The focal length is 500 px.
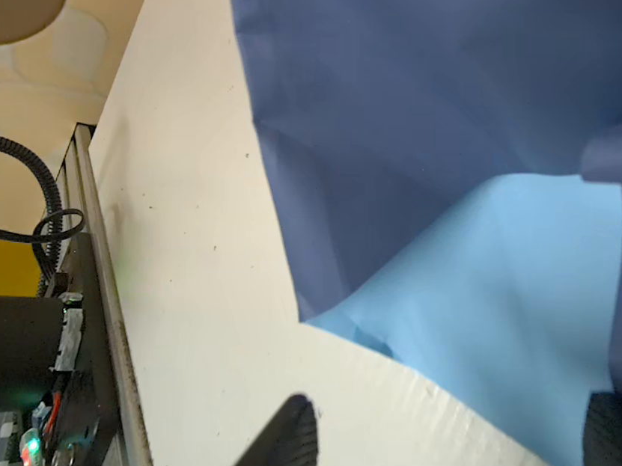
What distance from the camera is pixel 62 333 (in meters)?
0.389

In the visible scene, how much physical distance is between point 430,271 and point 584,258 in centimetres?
4.7

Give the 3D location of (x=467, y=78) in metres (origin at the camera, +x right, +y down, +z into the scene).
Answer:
(0.028, -0.026, 0.085)

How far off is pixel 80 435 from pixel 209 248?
133mm

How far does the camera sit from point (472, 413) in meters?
0.122

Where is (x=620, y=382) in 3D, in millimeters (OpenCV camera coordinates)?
(59, 28, 90)

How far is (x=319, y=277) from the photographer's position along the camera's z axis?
136 mm

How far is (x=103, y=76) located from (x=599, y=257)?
63.4 centimetres

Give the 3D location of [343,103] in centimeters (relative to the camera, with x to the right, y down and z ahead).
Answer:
(0.7, -2.6, 10.6)

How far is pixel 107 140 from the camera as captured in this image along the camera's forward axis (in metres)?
0.528

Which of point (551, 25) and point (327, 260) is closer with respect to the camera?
point (551, 25)

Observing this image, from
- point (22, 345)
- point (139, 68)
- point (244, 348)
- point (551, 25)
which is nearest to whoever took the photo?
point (551, 25)

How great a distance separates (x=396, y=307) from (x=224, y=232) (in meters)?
0.131

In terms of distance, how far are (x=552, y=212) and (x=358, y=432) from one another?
8.5 cm

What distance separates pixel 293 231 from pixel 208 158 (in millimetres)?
180

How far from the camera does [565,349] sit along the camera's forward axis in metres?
0.102

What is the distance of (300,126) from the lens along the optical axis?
0.377 feet

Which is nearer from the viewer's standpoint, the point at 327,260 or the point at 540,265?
the point at 540,265

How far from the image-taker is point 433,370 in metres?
0.134

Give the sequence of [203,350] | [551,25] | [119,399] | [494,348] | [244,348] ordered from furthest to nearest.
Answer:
[119,399], [203,350], [244,348], [494,348], [551,25]

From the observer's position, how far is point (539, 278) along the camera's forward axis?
0.356 ft

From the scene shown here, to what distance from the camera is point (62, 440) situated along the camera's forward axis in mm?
367
